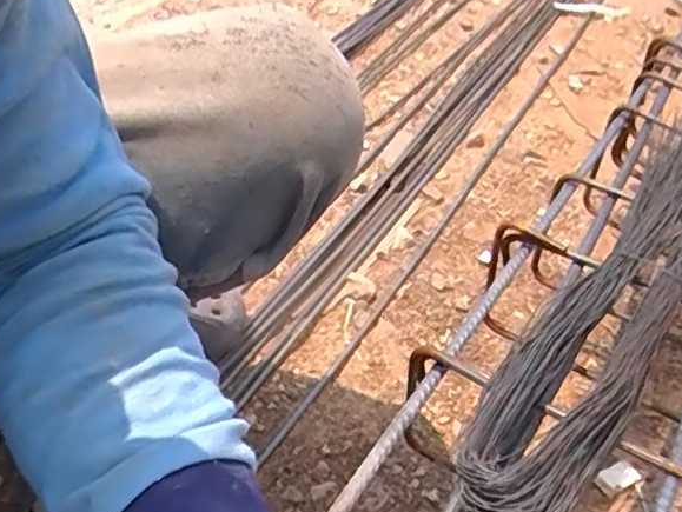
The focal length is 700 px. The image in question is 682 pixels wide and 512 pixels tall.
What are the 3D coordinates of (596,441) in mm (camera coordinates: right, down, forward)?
(141, 103, 377)

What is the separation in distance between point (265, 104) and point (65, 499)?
199 millimetres

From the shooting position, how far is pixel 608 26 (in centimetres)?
121.8

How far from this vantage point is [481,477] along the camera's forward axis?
1.121 feet

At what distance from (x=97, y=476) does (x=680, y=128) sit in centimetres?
58.4

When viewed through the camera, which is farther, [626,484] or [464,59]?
[464,59]

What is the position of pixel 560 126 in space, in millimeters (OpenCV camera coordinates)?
(316, -187, 1005)

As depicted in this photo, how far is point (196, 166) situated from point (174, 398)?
0.442 feet

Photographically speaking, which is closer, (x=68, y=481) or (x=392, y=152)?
(x=68, y=481)

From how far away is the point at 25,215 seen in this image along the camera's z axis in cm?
27.4

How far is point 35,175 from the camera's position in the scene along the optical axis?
0.272 meters

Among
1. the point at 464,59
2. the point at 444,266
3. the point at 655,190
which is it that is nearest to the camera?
the point at 655,190

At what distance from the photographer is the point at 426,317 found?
2.377 feet

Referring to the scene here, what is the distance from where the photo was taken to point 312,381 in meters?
0.670

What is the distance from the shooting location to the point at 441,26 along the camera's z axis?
3.990 ft

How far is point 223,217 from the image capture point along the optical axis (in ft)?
1.219

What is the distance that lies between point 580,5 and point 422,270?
0.757 m

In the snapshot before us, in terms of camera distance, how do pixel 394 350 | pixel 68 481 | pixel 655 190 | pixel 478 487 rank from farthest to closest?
pixel 394 350, pixel 655 190, pixel 478 487, pixel 68 481

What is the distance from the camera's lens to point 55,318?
0.276m

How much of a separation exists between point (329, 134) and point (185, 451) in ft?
0.595

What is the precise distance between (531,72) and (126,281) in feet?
3.188

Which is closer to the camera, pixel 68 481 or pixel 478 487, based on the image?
pixel 68 481

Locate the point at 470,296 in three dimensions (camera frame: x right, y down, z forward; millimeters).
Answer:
(137, 42, 737)
